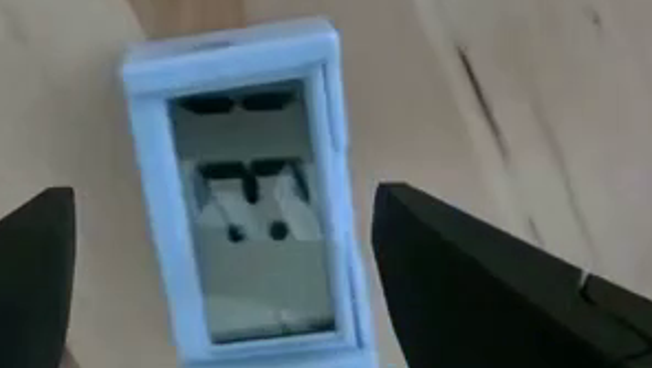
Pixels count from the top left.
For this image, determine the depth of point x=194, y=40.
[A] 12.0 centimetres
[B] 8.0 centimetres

A

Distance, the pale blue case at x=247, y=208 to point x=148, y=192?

1.7 centimetres

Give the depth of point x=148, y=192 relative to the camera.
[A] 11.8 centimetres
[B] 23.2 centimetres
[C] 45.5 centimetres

A

